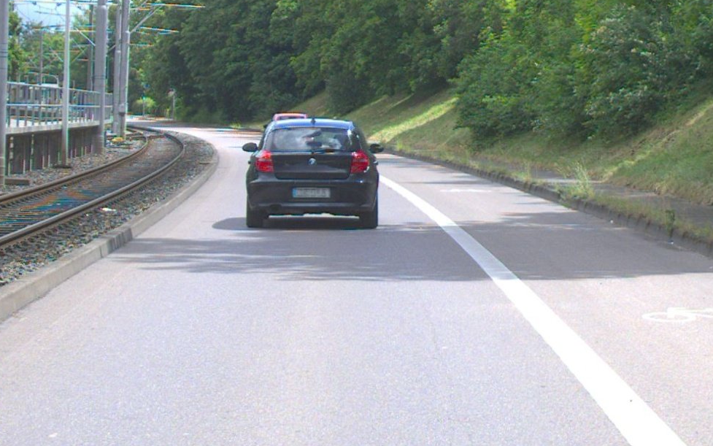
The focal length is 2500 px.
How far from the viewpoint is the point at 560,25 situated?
222 feet

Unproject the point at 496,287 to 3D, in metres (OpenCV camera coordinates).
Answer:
(1.23, 0.56, 22.04)

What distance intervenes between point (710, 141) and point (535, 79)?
85.8ft

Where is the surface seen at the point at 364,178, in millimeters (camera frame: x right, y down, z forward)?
(97, -550, 31279)

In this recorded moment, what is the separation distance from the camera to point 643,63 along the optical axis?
53.0m

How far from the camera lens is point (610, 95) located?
5909 cm

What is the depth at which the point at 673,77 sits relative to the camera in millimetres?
52800

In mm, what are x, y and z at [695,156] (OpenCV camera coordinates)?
(5979, -1154, 43934)

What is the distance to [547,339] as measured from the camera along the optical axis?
1689cm

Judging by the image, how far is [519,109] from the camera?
72178 millimetres

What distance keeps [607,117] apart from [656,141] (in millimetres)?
6960

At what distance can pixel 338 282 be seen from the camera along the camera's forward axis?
72.9 ft

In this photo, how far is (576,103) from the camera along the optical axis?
60762mm

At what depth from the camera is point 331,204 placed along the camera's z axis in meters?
31.2
